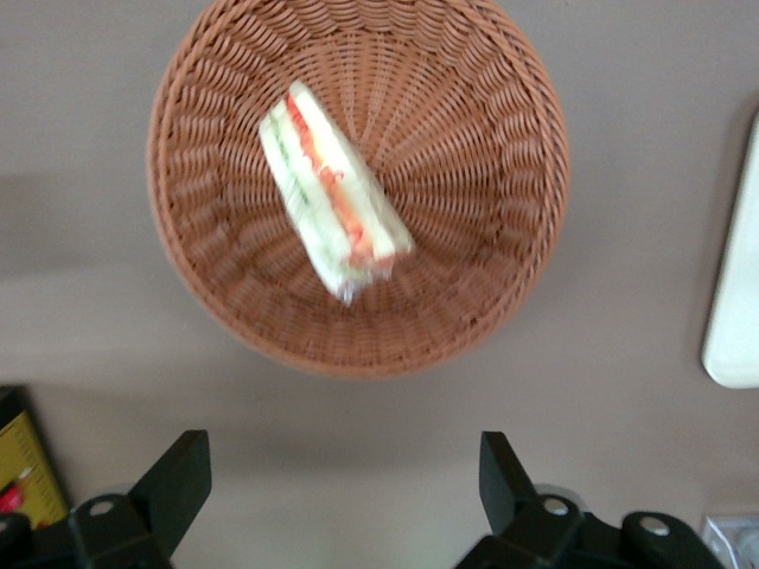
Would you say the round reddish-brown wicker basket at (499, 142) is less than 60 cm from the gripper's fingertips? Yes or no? Yes.
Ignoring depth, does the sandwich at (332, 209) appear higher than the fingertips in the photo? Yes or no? Yes.
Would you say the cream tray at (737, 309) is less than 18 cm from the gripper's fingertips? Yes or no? No.
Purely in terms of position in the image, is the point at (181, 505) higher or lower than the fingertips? Lower.
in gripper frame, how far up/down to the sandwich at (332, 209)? Up by 8.1 cm.
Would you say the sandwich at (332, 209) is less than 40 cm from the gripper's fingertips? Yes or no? Yes.
